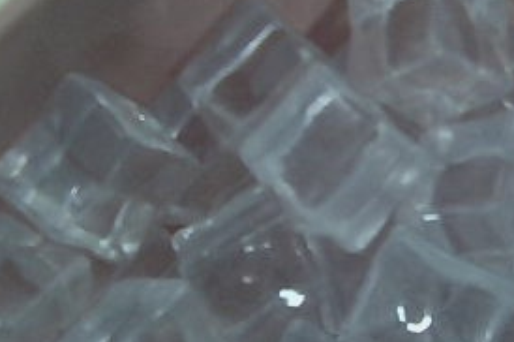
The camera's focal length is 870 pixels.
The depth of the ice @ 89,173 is 0.146 metres.
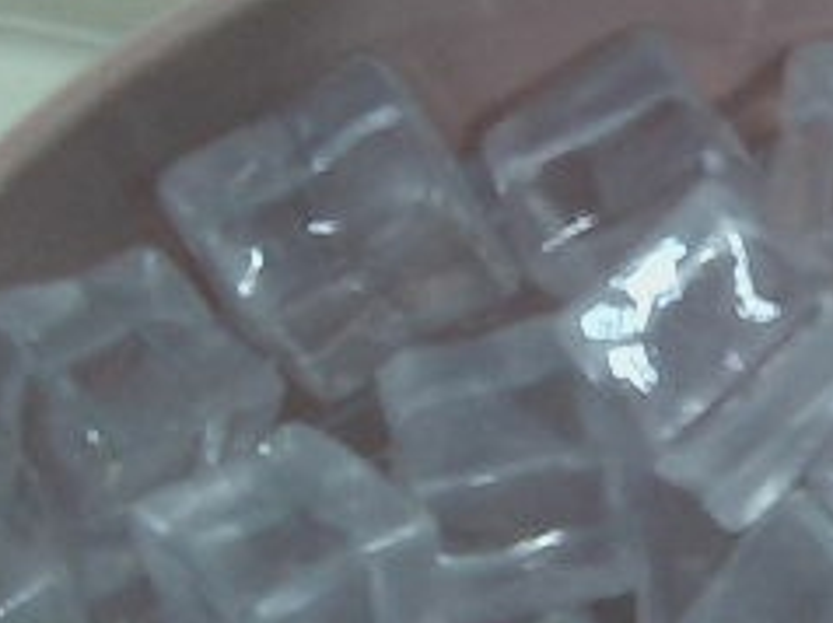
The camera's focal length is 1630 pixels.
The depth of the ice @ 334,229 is 0.153 metres.
